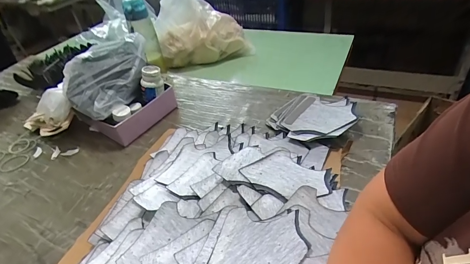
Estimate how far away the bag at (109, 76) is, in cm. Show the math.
Edge pixels: (105, 41), (104, 119)
Physical size ~ 17.0 cm
Size in the image = sqrt((105 - 104)**2 + (119 - 41)**2) = 78 px
Focal length ~ 290 px
Depth = focal length * physical size / size in the image = 290 * 17.0 / 78 = 63.2 cm
